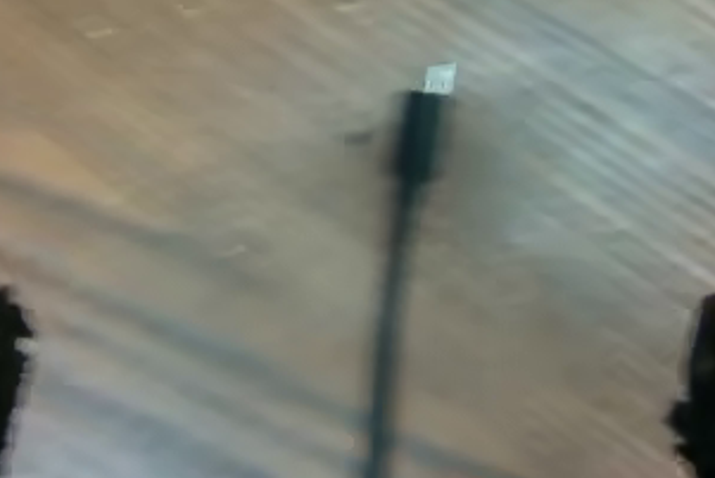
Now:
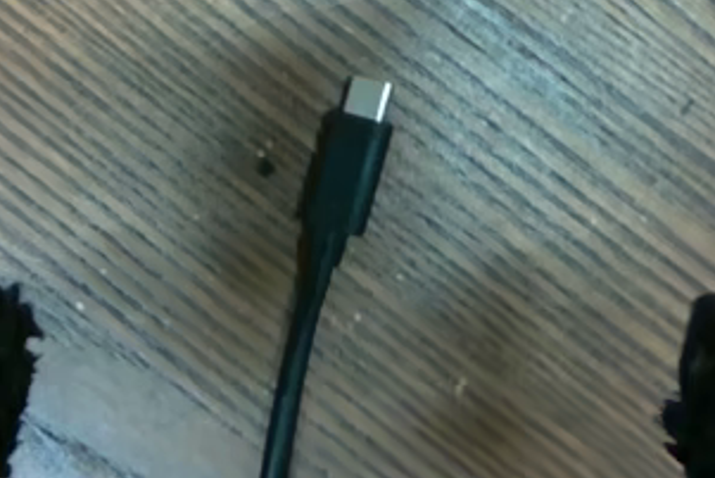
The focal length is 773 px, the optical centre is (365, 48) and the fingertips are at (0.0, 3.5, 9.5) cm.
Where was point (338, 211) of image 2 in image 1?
[417, 168]
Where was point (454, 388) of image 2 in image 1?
[521, 300]
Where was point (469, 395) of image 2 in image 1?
[532, 305]
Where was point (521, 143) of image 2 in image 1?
[555, 105]
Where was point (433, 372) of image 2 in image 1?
[502, 287]
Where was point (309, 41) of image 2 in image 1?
[383, 42]
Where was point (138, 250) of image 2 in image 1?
[268, 210]
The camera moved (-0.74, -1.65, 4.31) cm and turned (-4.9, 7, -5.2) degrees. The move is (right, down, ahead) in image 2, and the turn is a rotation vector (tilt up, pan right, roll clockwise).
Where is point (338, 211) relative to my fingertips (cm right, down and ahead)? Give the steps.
In image 1: (417, 168)
Lens distortion: small
Corrected for the turn = (417, 168) rotated by (4.9, -7, 5.2) degrees = (314, 101)
Parallax in y = 101 − 211 = -110 px
Pixels from centre = 101 − 48 = 53 px
Depth = (focal length × move down − pixels from centre × move ahead) ÷ parallax = (773 × (-1.65) − 53 × 4.31) ÷ (-110) = (-1275.45 − 228.43) ÷ (-110) = -1503.88 ÷ (-110) = 13.7 cm
Right of the camera = (x − centre x) × depth ÷ focal length = (338 − 365) × 13.7 ÷ 773 = -0.5 cm
Down from the camera = (y − centre y) × depth ÷ focal length = (211 − 48) × 13.7 ÷ 773 = 2.9 cm
From the fingertips = (right, down, depth) − fingertips = (-0.5, 2.9, 13.7) − (0.0, 3.5, 9.5) = (-0.5, -0.6, 4.2) cm
Between the fingers? no
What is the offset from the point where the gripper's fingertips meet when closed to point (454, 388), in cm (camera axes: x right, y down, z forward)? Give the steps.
In image 1: (521, 300)
Lens distortion: small
Corrected for the turn = (521, 300) rotated by (4.9, -7, 5.2) degrees = (403, 234)
Parallax in y = 234 − 388 = -154 px
Pixels from centre = 234 − 48 = 186 px
Depth = (focal length × move down − pixels from centre × move ahead) ÷ parallax = (773 × (-1.65) − 186 × 4.31) ÷ (-154) = (-1275.45 − 801.66) ÷ (-154) = -2077.11 ÷ (-154) = 13.5 cm
Right of the camera = (x − centre x) × depth ÷ focal length = (454 − 365) × 13.5 ÷ 773 = 1.6 cm
Down from the camera = (y − centre y) × depth ÷ focal length = (388 − 48) × 13.5 ÷ 773 = 5.9 cm
From the fingertips = (right, down, depth) − fingertips = (1.6, 5.9, 13.5) − (0.0, 3.5, 9.5) = (1.6, 2.4, 4.0) cm
Between the fingers? no
